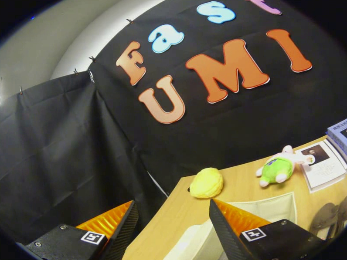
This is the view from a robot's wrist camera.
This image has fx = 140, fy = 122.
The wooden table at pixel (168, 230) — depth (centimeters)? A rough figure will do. That's 47 centimeters.
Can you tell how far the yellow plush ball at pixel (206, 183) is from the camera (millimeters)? Close to 563 millimeters.
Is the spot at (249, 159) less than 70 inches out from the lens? yes
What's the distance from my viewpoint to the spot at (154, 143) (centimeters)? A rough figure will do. Looks like 102 centimeters.
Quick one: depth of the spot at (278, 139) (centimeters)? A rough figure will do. Looks like 62 centimeters.
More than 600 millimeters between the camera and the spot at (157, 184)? yes
